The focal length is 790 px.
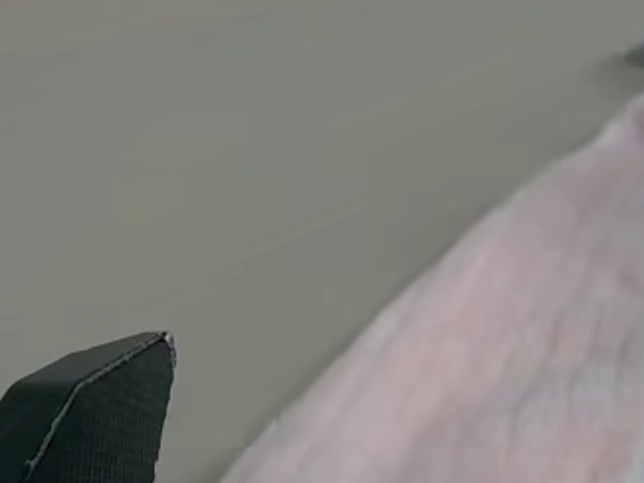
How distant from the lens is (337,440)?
0.214 meters

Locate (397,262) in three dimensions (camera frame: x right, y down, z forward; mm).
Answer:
(29, 8, 295)

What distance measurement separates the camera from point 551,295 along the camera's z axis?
272 millimetres

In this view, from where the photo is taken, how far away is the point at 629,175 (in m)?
0.350

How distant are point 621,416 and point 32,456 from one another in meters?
0.184

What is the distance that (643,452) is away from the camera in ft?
0.655

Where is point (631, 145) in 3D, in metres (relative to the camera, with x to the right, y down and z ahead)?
(0.151, -0.047, 0.377)

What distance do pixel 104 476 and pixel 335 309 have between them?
192 millimetres

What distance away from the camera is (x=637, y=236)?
0.306 metres

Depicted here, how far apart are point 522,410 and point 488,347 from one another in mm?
32

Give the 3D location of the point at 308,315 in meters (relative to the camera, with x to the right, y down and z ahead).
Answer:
(-0.004, 0.026, 0.267)

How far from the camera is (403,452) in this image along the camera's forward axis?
209mm

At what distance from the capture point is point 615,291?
273 millimetres

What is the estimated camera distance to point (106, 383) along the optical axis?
3.22 inches

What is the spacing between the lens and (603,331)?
0.252 m

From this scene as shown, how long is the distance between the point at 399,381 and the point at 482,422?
30 millimetres
